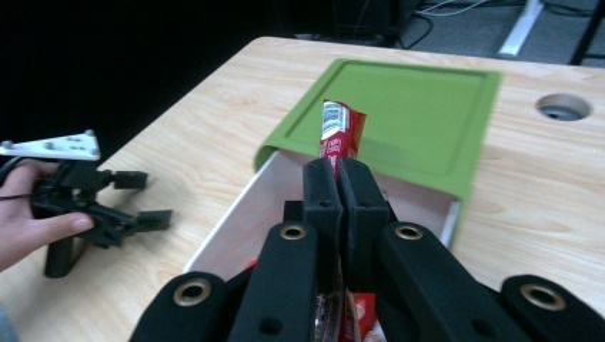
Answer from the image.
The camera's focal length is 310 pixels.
Query: In the actual world, the lid near x=420, y=113 is how far from the point at x=62, y=227? (in cm) A rough figure will do. Write numbers in words.
Result: Thirty-four centimetres
Query: Which one is closer up, the point at x=331, y=193 or the lid near x=420, y=113?
Result: The point at x=331, y=193
Query: How far back from the lens is the point at x=313, y=111? (in cm) A rough figure will do. Write numbers in words.
Result: Twenty-five centimetres
Query: Find the depth of the point at x=161, y=203. (in cm) A rough figure will do. Write numbers in words.
Result: Forty centimetres
Query: Let me know the depth of the point at x=471, y=255. (in cm) A rough figure will do. Write numbers in words.
Result: Twenty-seven centimetres
Query: Is the point at x=62, y=227 further back in the scene than the point at x=577, y=97? (yes/no)
Result: No
